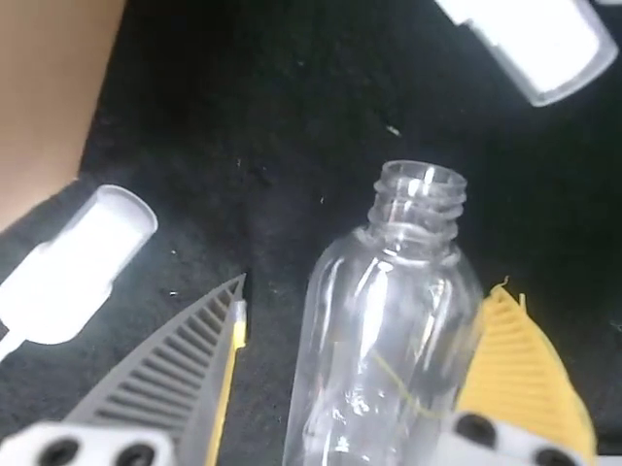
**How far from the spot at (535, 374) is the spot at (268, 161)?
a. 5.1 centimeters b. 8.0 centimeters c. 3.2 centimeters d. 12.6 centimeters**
b

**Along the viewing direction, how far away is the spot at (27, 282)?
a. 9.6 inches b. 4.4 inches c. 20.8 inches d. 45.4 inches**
b

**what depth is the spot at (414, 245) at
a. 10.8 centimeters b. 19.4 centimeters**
a

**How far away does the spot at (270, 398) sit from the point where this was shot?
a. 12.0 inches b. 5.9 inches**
b

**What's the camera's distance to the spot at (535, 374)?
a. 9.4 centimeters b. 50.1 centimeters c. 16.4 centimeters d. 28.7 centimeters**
a

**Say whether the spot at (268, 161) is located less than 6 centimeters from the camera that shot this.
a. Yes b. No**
b

